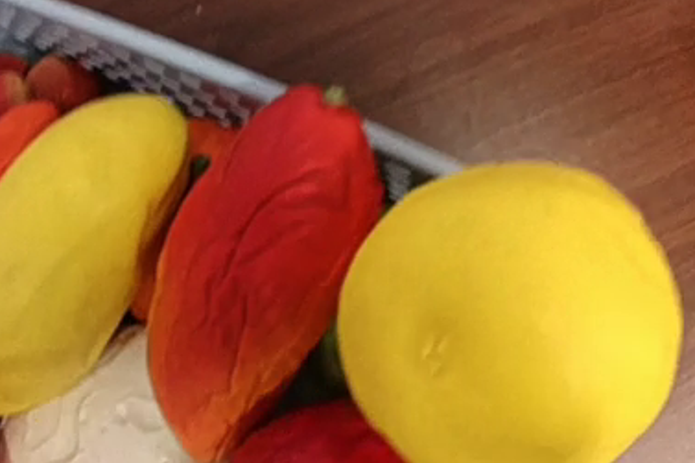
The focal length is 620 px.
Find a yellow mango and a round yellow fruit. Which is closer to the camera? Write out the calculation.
Yellow mango: at (45, 266), depth ≈ 14.5 cm
Round yellow fruit: at (511, 308), depth ≈ 10.7 cm
Compare the depths: 10.7 < 14.5
Closer to the camera: round yellow fruit
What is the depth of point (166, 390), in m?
0.165
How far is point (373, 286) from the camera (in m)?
0.122
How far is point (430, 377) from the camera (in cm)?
11.1
